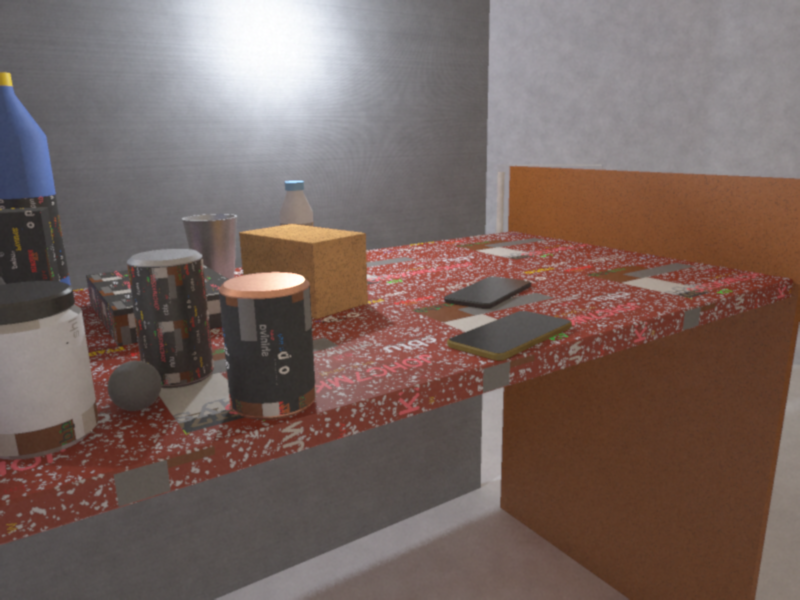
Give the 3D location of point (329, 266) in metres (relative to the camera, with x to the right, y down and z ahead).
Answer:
(-0.090, -0.043, 0.782)

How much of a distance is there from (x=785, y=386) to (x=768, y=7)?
79.54 inches

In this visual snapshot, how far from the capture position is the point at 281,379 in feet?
1.62

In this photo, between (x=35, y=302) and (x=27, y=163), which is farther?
(x=27, y=163)

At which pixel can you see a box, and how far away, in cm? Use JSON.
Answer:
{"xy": [313, 260], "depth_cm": 76.0}

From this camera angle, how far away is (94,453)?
457 millimetres

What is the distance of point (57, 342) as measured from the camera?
444mm

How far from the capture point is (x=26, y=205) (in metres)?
0.80

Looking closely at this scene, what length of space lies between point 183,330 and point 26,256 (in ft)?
0.68

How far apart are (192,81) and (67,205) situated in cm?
30.6

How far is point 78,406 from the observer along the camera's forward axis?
1.525ft

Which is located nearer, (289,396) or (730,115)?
(289,396)

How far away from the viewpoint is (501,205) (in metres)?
2.56

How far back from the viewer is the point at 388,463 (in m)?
1.53

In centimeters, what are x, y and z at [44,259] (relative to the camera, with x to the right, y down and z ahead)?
(-36.6, -4.2, 63.0)

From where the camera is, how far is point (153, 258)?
21.69 inches

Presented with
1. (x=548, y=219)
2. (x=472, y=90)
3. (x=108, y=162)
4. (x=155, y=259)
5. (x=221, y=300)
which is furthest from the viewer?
(x=472, y=90)

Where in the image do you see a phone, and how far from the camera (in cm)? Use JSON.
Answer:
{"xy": [487, 292], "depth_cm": 86.2}

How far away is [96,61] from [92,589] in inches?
38.48
